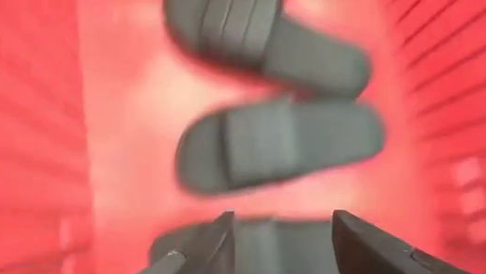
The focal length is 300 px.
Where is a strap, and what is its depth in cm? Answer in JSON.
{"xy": [238, 19], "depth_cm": 30.3}
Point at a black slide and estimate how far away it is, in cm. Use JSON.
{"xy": [257, 144], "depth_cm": 28.6}
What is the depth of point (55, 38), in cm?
26.1
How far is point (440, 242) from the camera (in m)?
0.36
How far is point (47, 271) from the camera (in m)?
0.21
